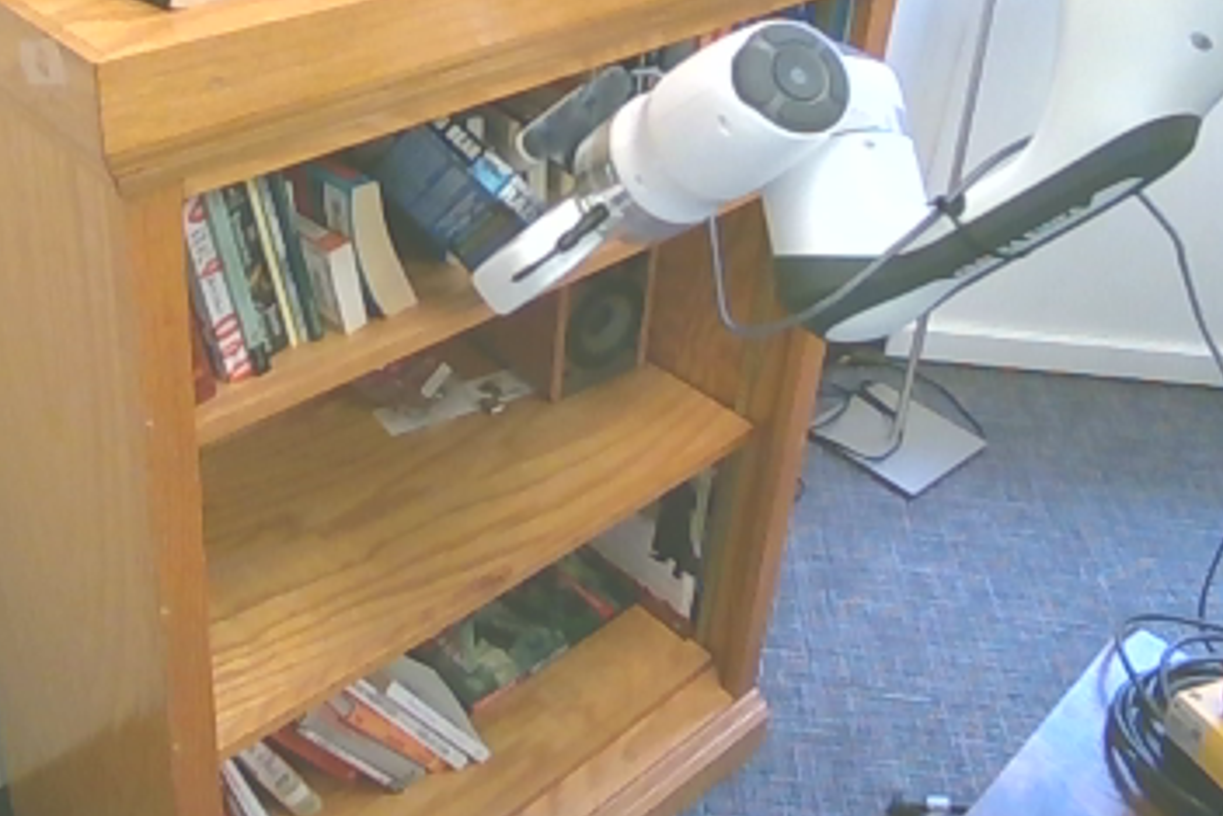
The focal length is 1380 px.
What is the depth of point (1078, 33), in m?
0.702
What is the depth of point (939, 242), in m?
0.772
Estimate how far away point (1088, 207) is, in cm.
73.9
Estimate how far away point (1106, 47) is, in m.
0.690
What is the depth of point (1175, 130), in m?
0.691
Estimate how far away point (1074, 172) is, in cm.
71.3
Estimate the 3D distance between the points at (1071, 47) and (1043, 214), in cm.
9.0
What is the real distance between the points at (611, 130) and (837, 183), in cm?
14.1
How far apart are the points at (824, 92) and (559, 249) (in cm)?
18.8
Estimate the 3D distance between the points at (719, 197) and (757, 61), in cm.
9.2
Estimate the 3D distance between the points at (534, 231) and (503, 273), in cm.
3.9
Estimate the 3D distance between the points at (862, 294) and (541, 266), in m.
0.196
